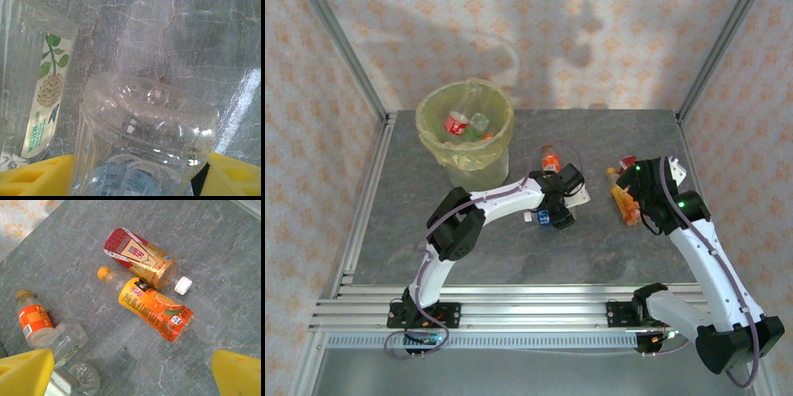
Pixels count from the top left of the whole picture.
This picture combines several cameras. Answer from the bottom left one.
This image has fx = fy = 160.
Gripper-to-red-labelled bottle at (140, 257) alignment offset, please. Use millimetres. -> 15 millimeters to the right / 11 millimeters up.
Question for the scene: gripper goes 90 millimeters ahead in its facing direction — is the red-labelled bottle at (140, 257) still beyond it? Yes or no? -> Yes.
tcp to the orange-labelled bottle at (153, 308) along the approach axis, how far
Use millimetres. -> 159 millimeters.
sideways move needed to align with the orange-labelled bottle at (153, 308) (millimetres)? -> 34 millimeters to the right.
